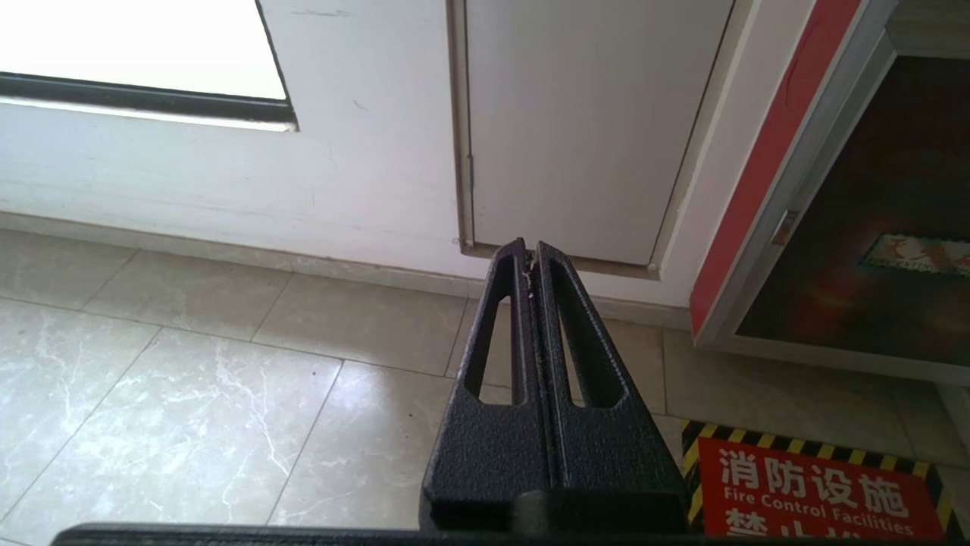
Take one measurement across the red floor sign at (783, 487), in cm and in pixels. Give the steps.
Physical size ≈ 51.2 cm
Edge pixels: (702, 486), (927, 491)
Size in the image = √((927 − 702)² + (491 − 486)²) = 225 px
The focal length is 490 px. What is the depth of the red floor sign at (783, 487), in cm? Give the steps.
Depth = focal length × physical size / size in the image = 490 × 51.2 / 225 = 111.5 cm
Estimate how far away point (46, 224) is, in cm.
170.3
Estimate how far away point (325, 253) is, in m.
1.531
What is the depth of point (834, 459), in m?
1.186
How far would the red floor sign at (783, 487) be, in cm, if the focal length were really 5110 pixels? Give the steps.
Depth = focal length × physical size / size in the image = 5110 × 51.2 / 225 = 1162.8 cm
